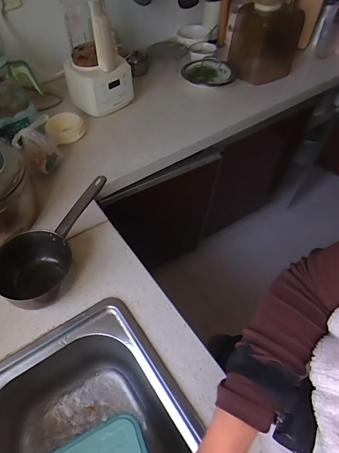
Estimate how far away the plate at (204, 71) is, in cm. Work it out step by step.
Opposite edges: (181, 74), (234, 74)
Real size ~ 20.1 cm
Size in the image = 234 - 181 = 53 px
Focal length ~ 300 px
Depth = focal length * real size / size in the image = 300 * 20.1 / 53 = 113.8 cm
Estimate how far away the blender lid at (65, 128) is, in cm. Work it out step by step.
Opposite edges: (45, 128), (85, 128)
Real size ~ 13.0 cm
Size in the image = 85 - 45 = 40 px
Depth = focal length * real size / size in the image = 300 * 13.0 / 40 = 97.5 cm
